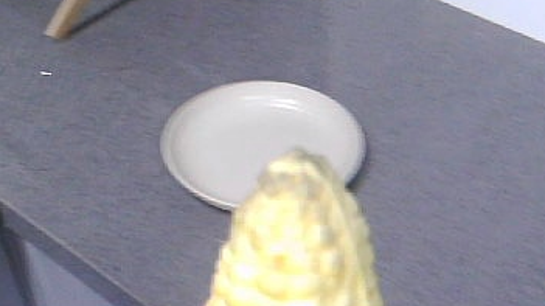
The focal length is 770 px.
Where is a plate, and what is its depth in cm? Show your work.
Pixel: (221, 139)
Opposite edges: (163, 161), (354, 118)
Size in pixels = sqrt((354 - 163)^2 + (161 - 118)^2) = 196 px
Real size ≈ 20.6 cm
Distance from the camera = focal length * real size / size in pixels = 770 * 20.6 / 196 = 80.9 cm
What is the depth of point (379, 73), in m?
0.912
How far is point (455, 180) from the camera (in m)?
0.787
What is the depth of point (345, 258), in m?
0.103
